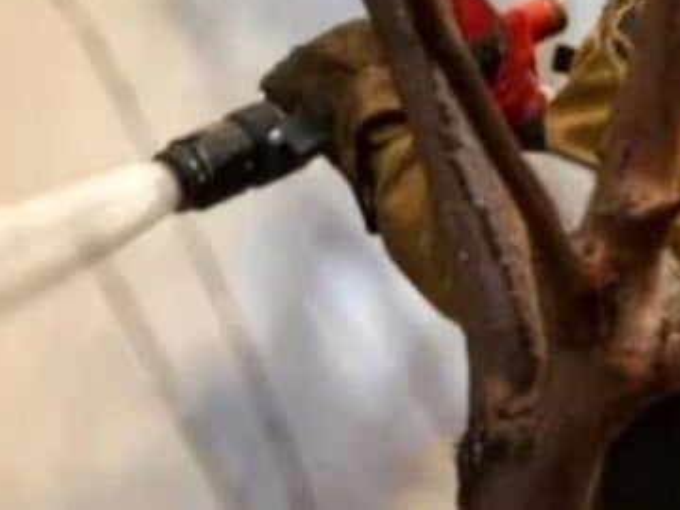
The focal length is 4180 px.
> What's the difference between how far the hose nozzle at column 240, row 153 is and how far the spot at pixel column 662, row 161 is from the camera?
0.87 m.
> I want to know how far the tan glove at column 342, row 99 is from the camera.
The tan glove at column 342, row 99 sits about 2.78 m away.
> Let me know the depth of the spot at pixel column 271, row 306.
3.46 m.
> What's the camera's distance to the spot at pixel column 299, row 322?
Depth: 3.47 m.
> quick q: the spot at pixel column 628, row 274 under 1.1 m from the cam?
No.
> Tell me the distance between the tan glove at column 342, row 99 and the hose nozzle at column 240, row 153.
0.12 m or so.
